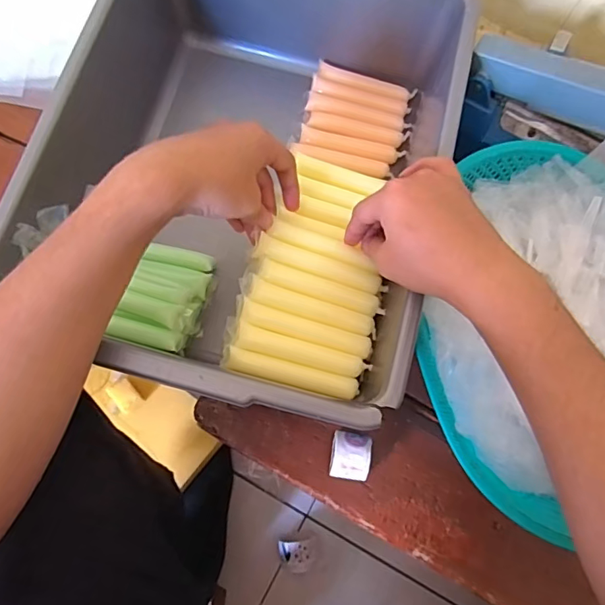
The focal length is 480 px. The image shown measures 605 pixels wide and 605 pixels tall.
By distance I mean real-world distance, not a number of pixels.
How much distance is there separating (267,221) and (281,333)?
0.303ft

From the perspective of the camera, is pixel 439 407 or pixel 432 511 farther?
pixel 432 511

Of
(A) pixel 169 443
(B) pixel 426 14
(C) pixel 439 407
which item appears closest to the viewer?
(C) pixel 439 407

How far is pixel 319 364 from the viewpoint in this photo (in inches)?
14.74

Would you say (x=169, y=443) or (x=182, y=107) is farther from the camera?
(x=169, y=443)

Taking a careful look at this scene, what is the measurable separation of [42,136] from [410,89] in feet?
1.193

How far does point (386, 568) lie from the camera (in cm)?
68.3

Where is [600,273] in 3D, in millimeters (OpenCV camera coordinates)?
(244, -24, 395)

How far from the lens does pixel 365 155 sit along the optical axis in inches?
19.34

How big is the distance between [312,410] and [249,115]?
0.386m

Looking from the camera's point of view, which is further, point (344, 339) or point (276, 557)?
point (276, 557)

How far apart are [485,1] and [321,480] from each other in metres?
0.495

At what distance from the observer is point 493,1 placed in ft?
1.599

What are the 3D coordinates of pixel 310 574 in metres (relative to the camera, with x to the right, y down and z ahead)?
(0.010, 0.372, 0.662)

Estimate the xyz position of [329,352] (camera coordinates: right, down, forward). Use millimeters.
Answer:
(21, 39, 377)

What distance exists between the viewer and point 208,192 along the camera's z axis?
11.92 inches

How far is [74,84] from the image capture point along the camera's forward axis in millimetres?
374

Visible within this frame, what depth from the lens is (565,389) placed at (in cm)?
25.2

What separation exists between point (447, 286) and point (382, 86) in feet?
1.020

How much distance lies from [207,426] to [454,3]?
1.402 ft

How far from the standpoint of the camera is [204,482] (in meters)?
0.650

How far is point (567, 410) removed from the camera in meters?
0.250

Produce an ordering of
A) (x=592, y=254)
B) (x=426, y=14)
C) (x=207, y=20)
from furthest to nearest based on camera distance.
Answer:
(x=207, y=20)
(x=426, y=14)
(x=592, y=254)
